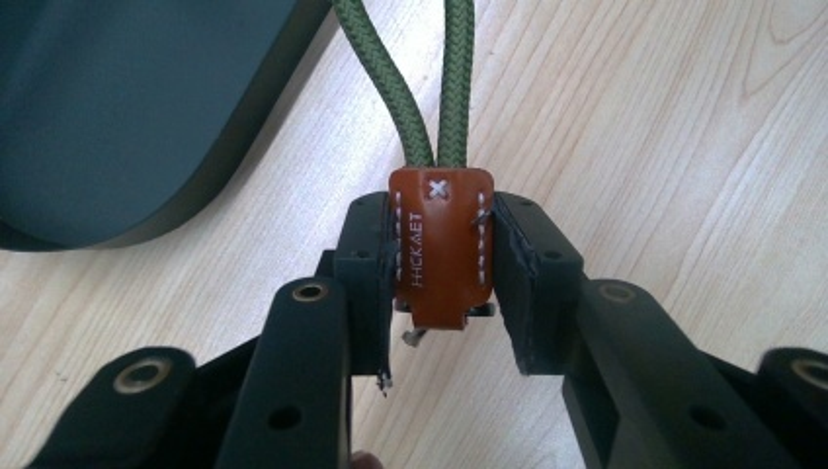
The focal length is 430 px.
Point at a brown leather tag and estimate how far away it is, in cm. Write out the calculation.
Location: (438, 196)
Edges: (441, 169), (441, 327)
Size in the image = 327 - 169 = 158 px
Physical size ≈ 3.6 cm
Depth = focal length * physical size / size in the image = 430 * 3.6 / 158 = 9.8 cm
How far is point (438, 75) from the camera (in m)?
0.190
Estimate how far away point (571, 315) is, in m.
0.079
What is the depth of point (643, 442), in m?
0.052
